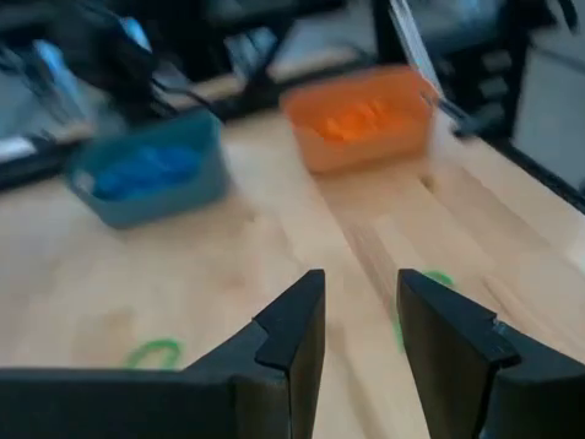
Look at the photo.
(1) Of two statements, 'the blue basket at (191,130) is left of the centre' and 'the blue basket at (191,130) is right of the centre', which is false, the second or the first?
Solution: the second
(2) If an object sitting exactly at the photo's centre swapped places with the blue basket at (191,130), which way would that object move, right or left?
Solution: left
